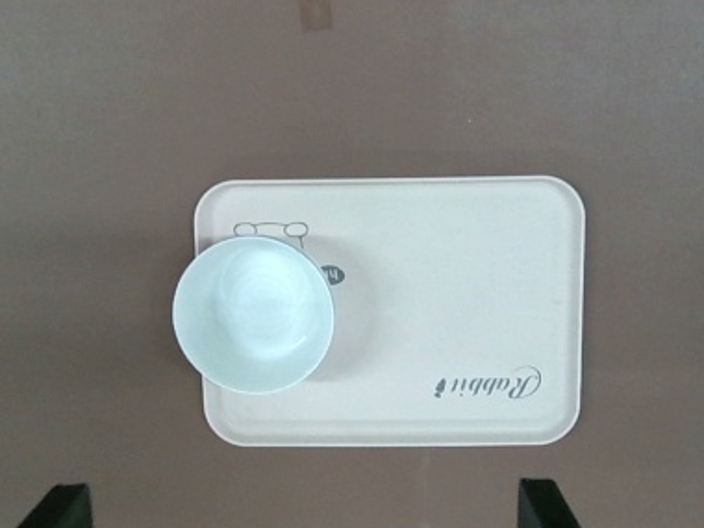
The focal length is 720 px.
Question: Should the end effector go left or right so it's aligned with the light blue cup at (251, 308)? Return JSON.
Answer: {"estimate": "left"}

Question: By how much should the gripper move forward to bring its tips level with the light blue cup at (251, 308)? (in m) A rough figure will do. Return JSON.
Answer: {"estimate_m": 0.40}

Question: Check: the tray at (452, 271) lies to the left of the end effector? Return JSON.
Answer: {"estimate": false}

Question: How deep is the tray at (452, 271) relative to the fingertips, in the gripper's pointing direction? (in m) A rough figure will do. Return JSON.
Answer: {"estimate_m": 0.41}

